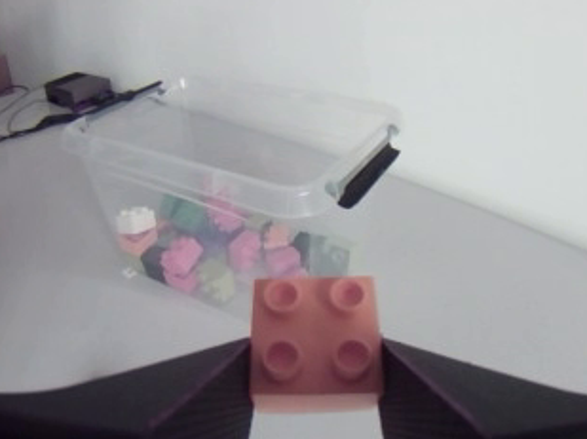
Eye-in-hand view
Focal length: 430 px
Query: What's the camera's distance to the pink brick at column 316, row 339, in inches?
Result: Its depth is about 4.2 in.
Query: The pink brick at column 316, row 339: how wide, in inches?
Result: I'd say 1.3 in.
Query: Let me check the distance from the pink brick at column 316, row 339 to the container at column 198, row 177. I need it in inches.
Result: About 8.0 in.
